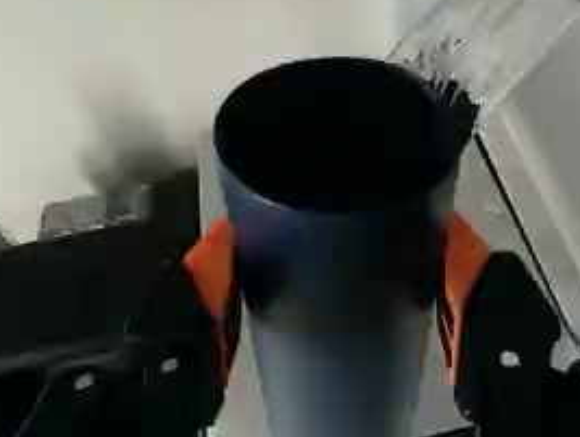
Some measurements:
<question>Quick one: depth of pixel (x=29, y=372), in mm?</question>
<answer>528</answer>
<question>Check: pixel (x=61, y=435) nearer than 160 millimeters to camera? Write 1 for yes and 0 for no.</question>
<answer>1</answer>
<question>Estimate depth: pixel (x=481, y=146). I need it in mm.</question>
<answer>524</answer>
<question>Camera-to-pixel (x=159, y=77) range, in mm?</question>
<answer>598</answer>
<question>Depth reading at pixel (x=33, y=79), in mm?</question>
<answer>583</answer>
<question>1000 millimeters: is pixel (x=135, y=27) farther than that from the camera? Write 1 for yes and 0 for no.</question>
<answer>0</answer>
<question>what depth is pixel (x=61, y=107) at
I need it in mm.</question>
<answer>620</answer>
<question>What's the distance between pixel (x=61, y=107) and pixel (x=481, y=146), in mm?</question>
<answer>479</answer>
